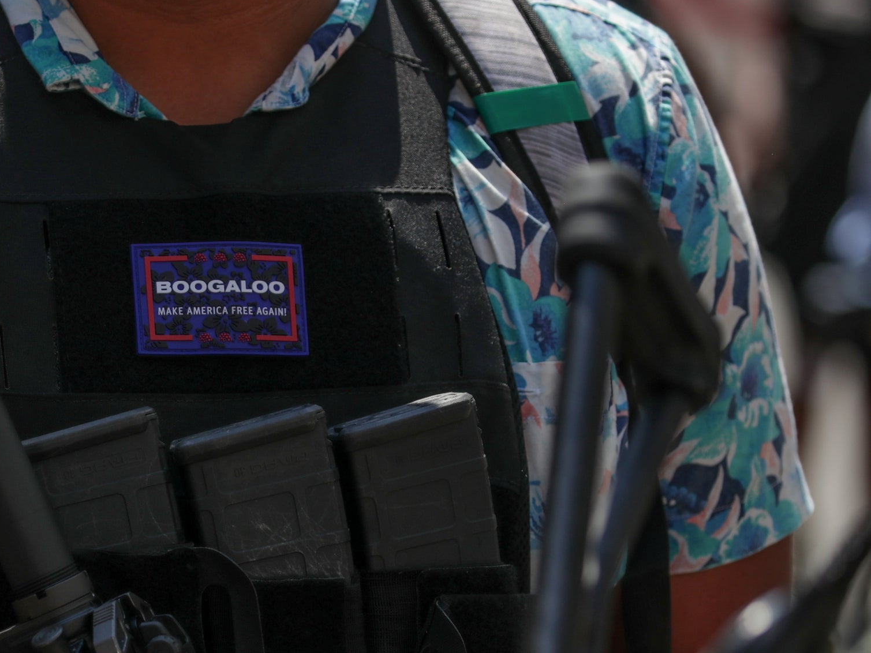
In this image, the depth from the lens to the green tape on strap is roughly 101.7cm.
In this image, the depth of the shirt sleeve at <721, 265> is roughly 103.6cm.
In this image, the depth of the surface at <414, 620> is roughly 97.9cm.
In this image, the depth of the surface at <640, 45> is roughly 105.8cm.
